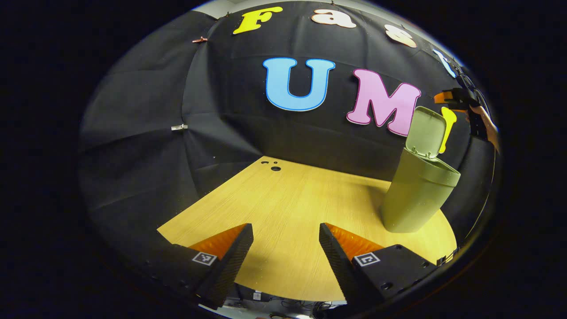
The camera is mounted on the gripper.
> what depth is the spot at pixel (260,174) at
Answer in a sentence.
That's 0.692 m.
> Could you work out the distance between the spot at pixel (343,199) and the spot at pixel (393,146)? Answer in a sentence.
It comes to 0.409 m.
> How far back from the lens is the spot at pixel (185,79)? Tell me briefly.
About 0.492 m.
> how far apart the spot at pixel (327,99) and the spot at pixel (300,190)
Tell me briefly.
About 0.479 m, straight-line.
